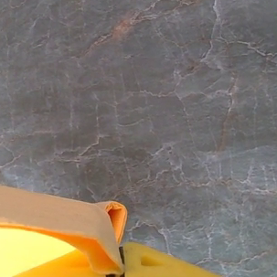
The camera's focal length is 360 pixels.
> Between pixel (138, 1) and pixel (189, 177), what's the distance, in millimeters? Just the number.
116
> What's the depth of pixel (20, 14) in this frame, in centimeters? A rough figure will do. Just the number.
28
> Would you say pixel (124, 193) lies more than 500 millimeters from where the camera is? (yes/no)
No.
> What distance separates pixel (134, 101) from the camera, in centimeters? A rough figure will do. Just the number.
22
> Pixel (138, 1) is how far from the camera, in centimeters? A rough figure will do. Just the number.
23
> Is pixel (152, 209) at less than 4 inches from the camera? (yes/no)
No.
